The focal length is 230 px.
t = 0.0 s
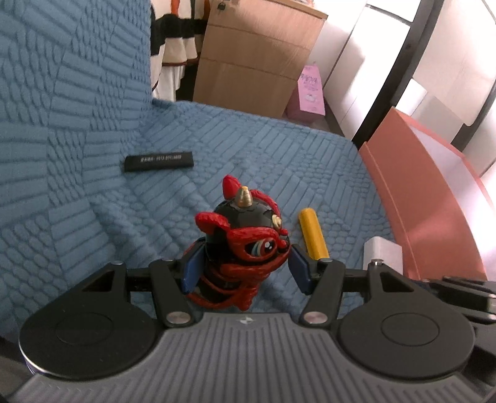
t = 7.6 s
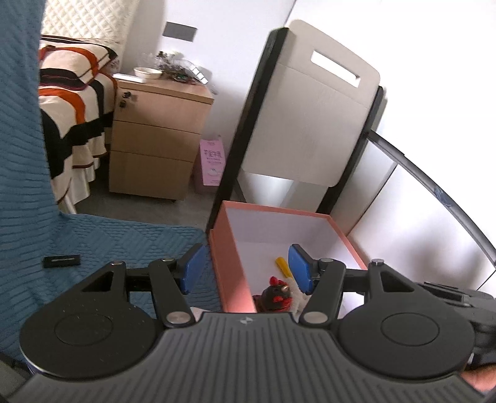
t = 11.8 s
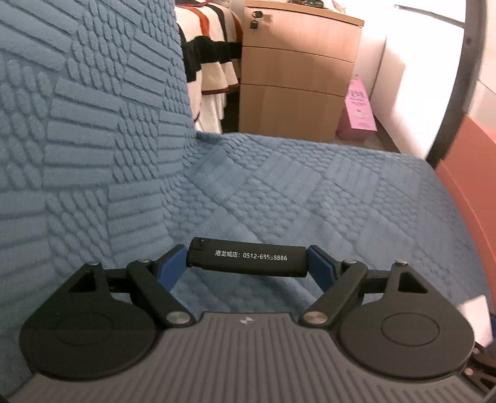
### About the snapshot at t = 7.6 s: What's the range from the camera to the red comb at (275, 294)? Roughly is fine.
It's roughly 370 mm from the lens.

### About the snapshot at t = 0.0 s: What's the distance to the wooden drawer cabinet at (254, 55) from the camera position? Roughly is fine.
Roughly 752 mm.

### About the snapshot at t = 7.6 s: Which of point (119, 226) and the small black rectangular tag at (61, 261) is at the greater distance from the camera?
I think point (119, 226).

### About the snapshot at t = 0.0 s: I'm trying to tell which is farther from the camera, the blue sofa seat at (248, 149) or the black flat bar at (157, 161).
The blue sofa seat, by depth.

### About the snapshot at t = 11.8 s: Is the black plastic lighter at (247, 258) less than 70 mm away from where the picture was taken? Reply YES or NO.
NO.

